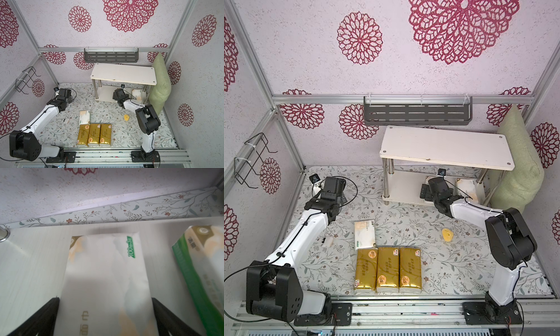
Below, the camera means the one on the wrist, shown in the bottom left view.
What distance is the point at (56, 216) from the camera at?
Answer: 30.0 cm
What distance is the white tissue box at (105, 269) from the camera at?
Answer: 9.6 cm
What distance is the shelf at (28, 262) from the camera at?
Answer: 15.8 cm
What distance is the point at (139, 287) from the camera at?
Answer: 9.0 cm
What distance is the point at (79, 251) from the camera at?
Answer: 10.5 cm
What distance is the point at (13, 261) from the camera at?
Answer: 15.9 cm
